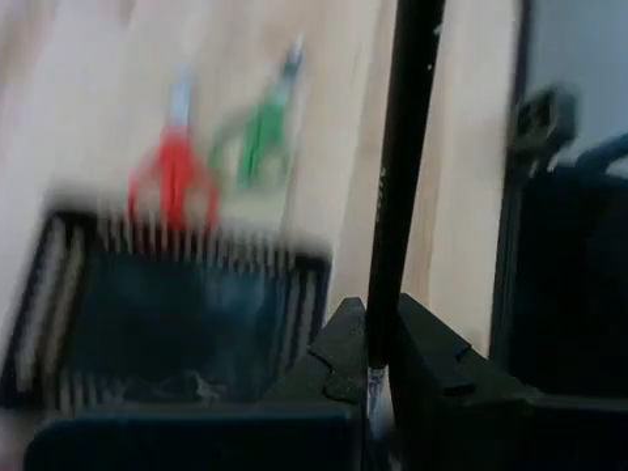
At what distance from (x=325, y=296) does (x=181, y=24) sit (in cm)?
22.1

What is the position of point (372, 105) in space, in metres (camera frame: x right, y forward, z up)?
(0.048, 0.343, 0.106)

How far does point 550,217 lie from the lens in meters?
0.38

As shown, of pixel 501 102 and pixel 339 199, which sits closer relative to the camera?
pixel 339 199

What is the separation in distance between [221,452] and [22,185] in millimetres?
289

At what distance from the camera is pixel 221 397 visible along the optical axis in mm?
274

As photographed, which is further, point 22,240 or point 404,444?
point 22,240

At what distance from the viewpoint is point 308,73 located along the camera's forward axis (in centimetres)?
33.1

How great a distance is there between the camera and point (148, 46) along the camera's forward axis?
0.983ft

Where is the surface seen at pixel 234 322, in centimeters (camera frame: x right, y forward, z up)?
(-5.3, 28.4, -5.8)

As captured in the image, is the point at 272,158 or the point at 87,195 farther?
the point at 272,158

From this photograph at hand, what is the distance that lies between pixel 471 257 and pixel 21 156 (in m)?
0.33

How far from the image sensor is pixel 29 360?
24.0cm

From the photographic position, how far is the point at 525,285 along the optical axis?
0.36m

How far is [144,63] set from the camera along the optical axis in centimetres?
29.7

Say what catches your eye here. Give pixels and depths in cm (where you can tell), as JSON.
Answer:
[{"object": "long dark handle", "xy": [412, 79]}, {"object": "thin dark brush", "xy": [399, 156], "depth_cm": 7.4}]

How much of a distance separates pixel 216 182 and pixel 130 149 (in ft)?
0.19

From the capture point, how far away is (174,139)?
0.29 m
